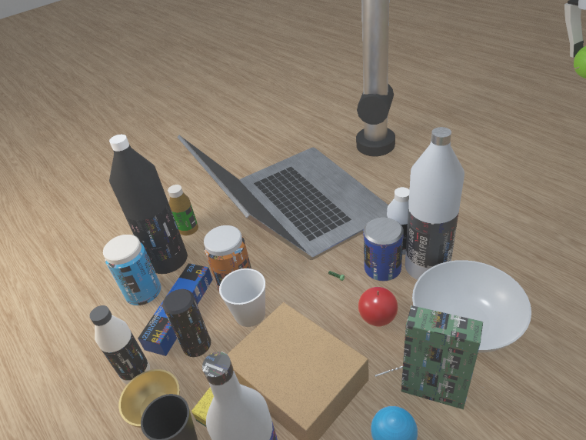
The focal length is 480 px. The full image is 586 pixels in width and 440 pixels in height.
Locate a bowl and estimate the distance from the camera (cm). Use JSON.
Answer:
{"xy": [477, 299], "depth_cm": 88.6}

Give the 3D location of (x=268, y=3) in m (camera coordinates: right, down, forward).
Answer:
(-0.118, -1.020, 2.285)

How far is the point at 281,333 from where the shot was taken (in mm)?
810

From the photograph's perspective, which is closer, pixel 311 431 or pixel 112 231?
pixel 311 431

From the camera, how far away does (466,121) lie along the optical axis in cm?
134.3

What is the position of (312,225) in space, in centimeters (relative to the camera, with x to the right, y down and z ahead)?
(4.4, 1.1, 107.9)

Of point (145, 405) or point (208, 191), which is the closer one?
point (145, 405)

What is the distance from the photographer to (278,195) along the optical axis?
1.171m

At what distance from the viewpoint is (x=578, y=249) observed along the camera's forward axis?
955 millimetres

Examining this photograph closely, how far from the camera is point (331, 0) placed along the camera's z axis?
2217 mm

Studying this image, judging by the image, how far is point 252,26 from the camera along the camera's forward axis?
2081 mm

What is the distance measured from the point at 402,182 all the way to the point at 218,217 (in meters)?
0.455

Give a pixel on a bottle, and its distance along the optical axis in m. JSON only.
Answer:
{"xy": [237, 412], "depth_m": 0.541}

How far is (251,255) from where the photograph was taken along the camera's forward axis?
1047 mm

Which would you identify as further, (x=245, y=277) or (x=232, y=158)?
(x=232, y=158)

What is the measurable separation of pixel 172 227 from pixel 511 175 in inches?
31.21

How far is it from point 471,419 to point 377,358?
6.77 inches

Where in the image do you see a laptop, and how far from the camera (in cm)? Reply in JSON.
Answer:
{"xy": [300, 200], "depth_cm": 115.0}

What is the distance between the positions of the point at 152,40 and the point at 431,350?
188.8cm

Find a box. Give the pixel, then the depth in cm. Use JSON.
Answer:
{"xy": [299, 372], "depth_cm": 75.1}

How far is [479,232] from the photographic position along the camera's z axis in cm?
102.1
